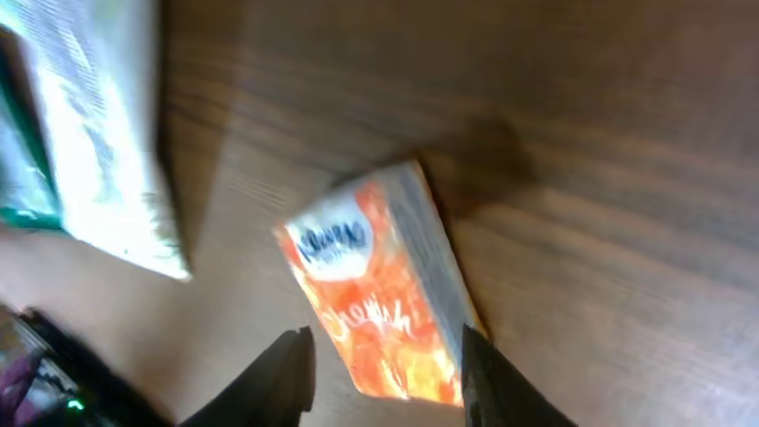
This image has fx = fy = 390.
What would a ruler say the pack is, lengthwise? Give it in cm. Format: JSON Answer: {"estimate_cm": 8.0}
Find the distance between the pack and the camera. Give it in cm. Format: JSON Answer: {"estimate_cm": 12.5}
